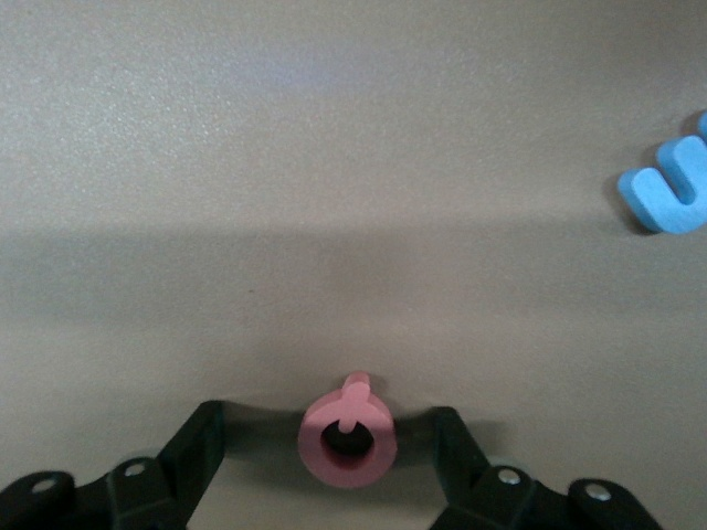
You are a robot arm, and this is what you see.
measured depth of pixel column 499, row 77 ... 12.5 cm
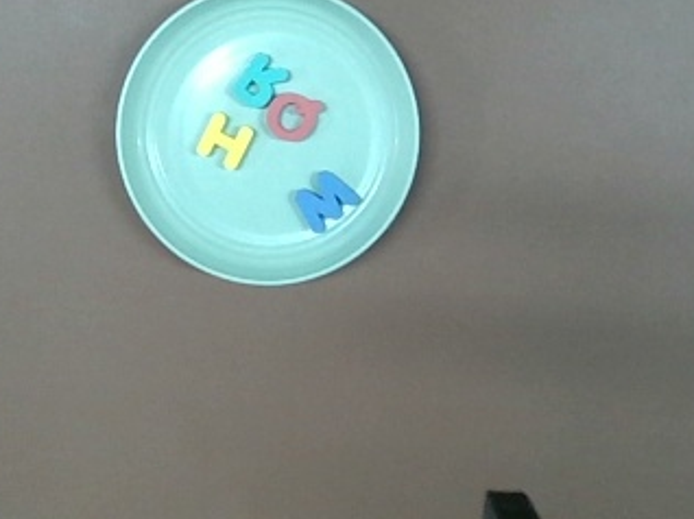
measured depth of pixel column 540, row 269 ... 61.0 cm
